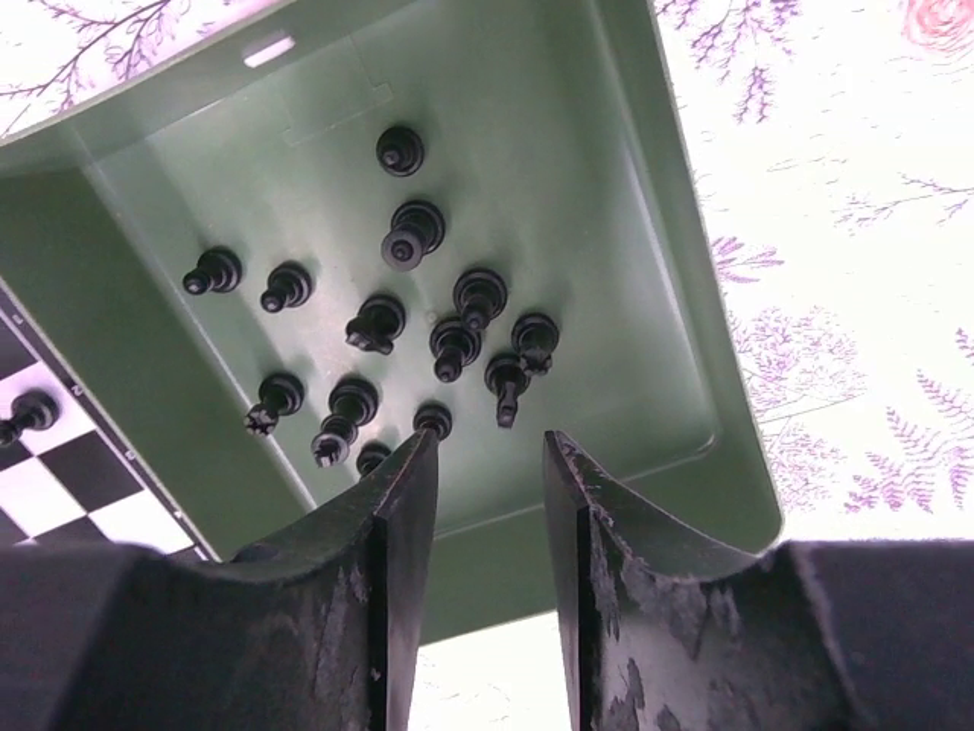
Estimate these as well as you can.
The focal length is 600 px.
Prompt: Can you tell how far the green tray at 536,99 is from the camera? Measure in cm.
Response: The green tray at 536,99 sits about 19.1 cm away.

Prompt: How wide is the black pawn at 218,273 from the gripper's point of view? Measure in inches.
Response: That'd be about 0.7 in.

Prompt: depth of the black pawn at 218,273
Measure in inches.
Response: It's roughly 8.2 in from the lens.

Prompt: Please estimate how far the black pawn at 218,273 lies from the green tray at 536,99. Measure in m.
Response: Looks like 0.124 m.

